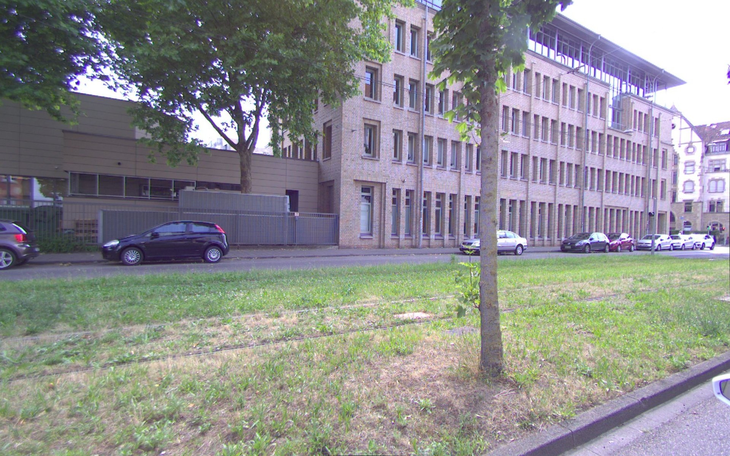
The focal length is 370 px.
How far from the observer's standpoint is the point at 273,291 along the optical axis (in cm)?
707

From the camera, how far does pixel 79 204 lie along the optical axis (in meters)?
17.7

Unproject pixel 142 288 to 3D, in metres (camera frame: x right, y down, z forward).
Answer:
(-4.43, 1.08, 7.35)

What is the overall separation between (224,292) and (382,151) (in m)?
17.2

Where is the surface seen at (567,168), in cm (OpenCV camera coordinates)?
(1790, -535, 3352)

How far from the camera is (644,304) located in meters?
6.93

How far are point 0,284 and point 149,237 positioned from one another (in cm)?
549

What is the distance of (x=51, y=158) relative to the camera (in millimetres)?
20485

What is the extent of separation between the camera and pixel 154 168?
19178 millimetres

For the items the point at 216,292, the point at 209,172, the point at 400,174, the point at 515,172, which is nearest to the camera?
the point at 216,292

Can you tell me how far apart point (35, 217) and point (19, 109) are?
6903 mm

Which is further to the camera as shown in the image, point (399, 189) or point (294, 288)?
point (399, 189)

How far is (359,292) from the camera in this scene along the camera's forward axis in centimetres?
751

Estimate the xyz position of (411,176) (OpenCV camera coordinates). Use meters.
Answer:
(2.78, -3.38, 24.03)

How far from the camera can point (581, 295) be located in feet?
26.4

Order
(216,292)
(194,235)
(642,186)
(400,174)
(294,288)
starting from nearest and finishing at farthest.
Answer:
(216,292) → (294,288) → (194,235) → (400,174) → (642,186)

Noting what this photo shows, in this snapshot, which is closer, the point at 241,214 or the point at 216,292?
the point at 216,292

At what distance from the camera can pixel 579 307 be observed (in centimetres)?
666

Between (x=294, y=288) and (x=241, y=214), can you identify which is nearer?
(x=294, y=288)

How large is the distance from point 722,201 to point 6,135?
9491 centimetres

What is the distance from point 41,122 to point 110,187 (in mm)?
4428

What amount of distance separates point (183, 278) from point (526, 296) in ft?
25.1

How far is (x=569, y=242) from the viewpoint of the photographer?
26.3 metres
